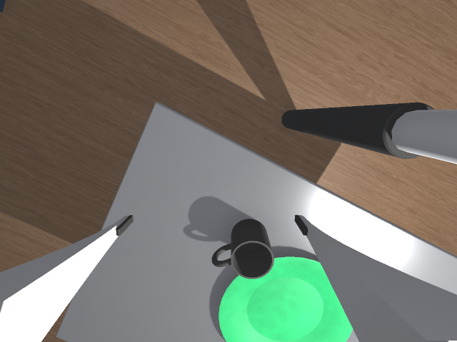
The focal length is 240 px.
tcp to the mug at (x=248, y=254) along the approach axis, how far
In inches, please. About 10.3 inches
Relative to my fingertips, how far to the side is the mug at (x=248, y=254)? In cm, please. 4.3 centimetres right
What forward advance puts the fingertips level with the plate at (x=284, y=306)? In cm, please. About 27.5 centimetres
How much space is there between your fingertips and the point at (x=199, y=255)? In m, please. About 0.347 metres
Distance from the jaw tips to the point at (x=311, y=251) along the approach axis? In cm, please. About 27.7 centimetres
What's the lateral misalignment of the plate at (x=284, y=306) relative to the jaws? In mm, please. 119 millimetres right
